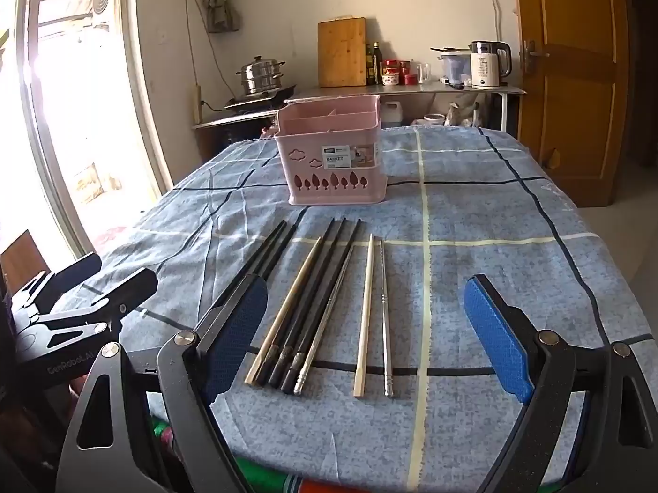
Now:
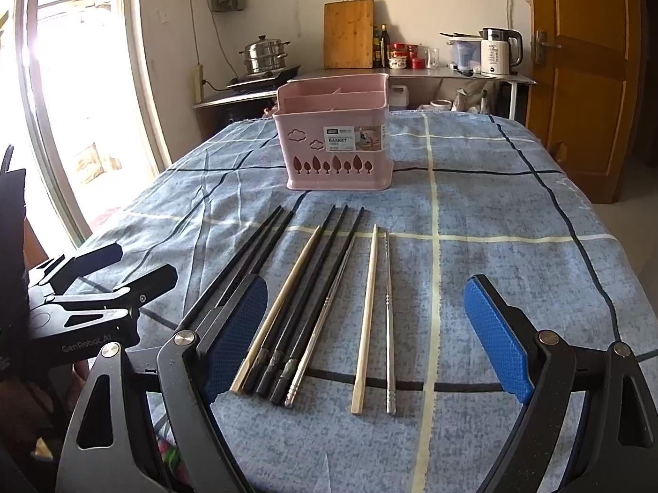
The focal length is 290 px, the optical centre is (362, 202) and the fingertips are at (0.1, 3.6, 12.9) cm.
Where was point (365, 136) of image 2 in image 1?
[360, 153]
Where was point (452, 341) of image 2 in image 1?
[443, 332]
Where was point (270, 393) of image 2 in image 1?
[281, 382]
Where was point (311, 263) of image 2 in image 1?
[314, 270]
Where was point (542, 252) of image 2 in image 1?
[525, 252]
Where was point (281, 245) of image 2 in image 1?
[287, 254]
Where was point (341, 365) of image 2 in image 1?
[344, 356]
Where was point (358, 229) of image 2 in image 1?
[355, 238]
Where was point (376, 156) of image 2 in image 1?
[370, 172]
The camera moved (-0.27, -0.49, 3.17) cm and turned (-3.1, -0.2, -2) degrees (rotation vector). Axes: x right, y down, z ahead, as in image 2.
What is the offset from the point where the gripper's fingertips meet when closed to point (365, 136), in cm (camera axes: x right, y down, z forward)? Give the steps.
Match in image 1: (360, 153)
Lens distortion: small
With the camera's turn undone = (360, 153) rotated by (3.1, 0.2, 2) degrees = (363, 137)
Shift in x = 363 - 365 = -2 px, too small to triangulate
Estimated depth ~ 34.6 cm
Right of the camera ~ 0.4 cm
Down from the camera ~ -8.1 cm
From the fingertips = (right, down, depth) - fingertips = (0.4, -8.1, 34.6) - (0.1, 3.6, 12.9) = (0.3, -11.7, 21.7) cm
If I closed now, would that point be between the fingertips? no
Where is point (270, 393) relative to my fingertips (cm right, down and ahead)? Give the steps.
Match in image 1: (281, 382)
Lens distortion: too large to triangulate
Estimated depth ~ 16.0 cm
Right of the camera ~ -6.3 cm
Down from the camera ~ 13.1 cm
From the fingertips = (right, down, depth) - fingertips = (-6.3, 13.1, 16.0) - (0.1, 3.6, 12.9) = (-6.4, 9.5, 3.1) cm
If I closed now, would that point be between the fingertips? no
